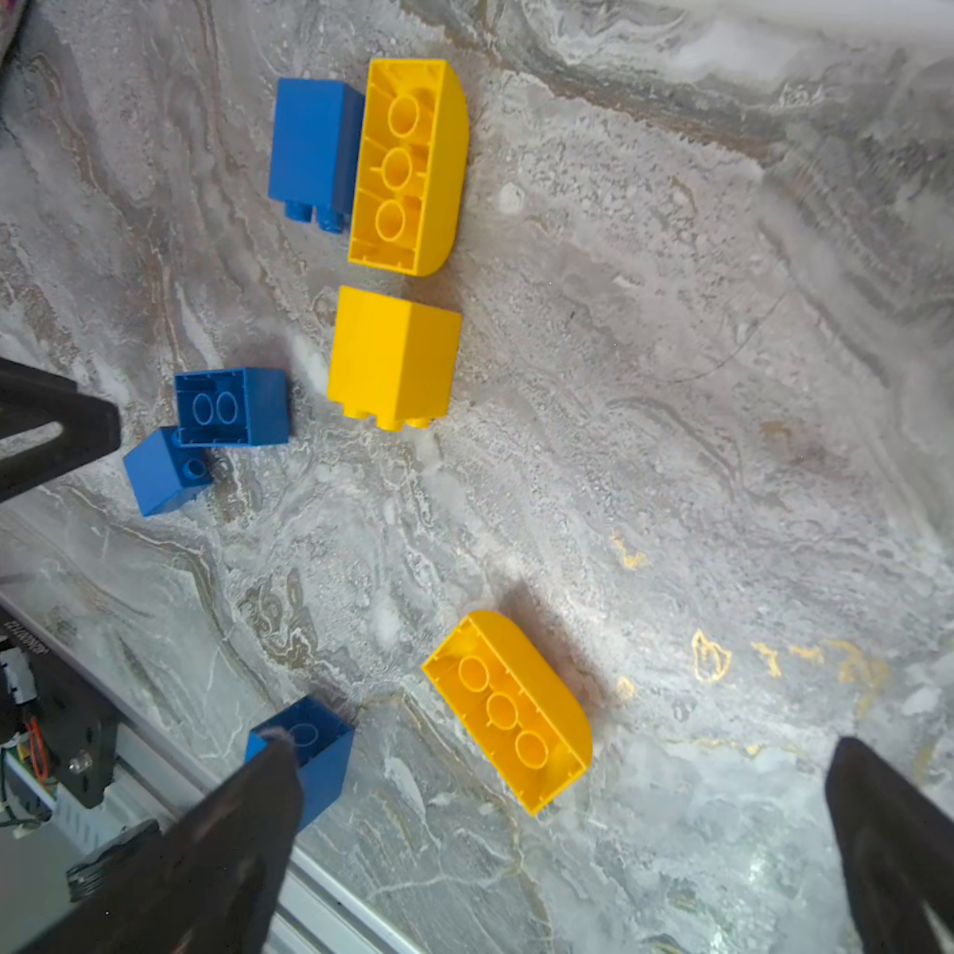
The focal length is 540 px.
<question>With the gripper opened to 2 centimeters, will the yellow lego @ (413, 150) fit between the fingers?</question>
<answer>no</answer>
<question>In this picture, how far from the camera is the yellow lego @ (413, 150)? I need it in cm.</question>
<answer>18.8</answer>
